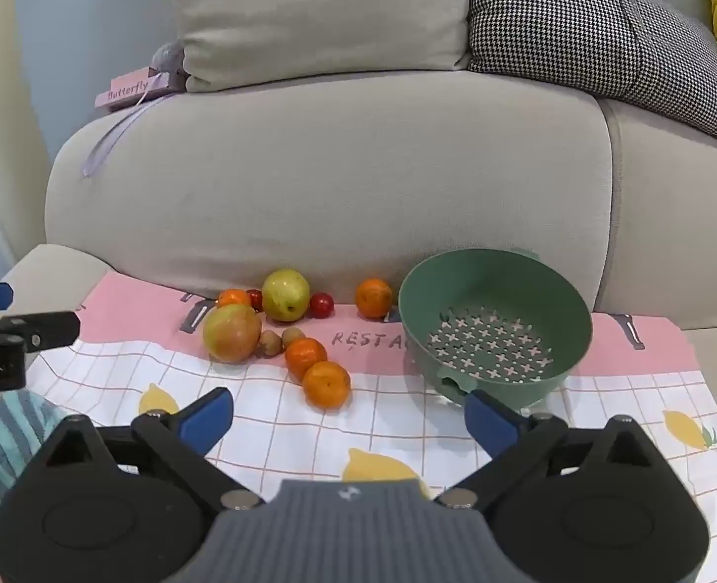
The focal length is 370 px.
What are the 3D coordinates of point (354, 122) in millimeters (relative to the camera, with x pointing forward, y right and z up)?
(413, -5, 200)

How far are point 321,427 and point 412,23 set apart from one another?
1.583 feet

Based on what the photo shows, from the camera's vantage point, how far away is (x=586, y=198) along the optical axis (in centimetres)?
39.0

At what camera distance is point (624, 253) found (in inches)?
15.76

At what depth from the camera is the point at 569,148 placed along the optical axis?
0.379m

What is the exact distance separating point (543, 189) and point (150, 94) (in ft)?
1.970

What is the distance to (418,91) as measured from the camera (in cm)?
40.0

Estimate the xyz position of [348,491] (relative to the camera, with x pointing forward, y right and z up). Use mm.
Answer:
(59, -2, -35)

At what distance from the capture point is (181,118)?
45.2cm

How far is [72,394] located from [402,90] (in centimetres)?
52.8

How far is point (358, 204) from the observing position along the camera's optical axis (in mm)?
435

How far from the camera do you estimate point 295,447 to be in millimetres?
331

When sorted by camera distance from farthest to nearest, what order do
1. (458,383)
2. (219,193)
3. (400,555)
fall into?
(219,193)
(458,383)
(400,555)

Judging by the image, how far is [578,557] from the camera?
40 millimetres

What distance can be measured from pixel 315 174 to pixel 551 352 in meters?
0.335

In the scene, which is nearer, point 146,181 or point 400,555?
point 400,555

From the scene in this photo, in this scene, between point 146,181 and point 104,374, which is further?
point 146,181

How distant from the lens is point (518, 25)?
0.354m

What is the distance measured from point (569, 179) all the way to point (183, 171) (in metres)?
0.499

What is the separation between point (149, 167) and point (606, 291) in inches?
26.10

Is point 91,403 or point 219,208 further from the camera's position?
point 219,208

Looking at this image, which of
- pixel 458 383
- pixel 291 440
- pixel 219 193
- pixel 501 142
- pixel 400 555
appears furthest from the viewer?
pixel 219 193

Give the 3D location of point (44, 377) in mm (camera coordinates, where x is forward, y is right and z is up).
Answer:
(341, -396, -102)
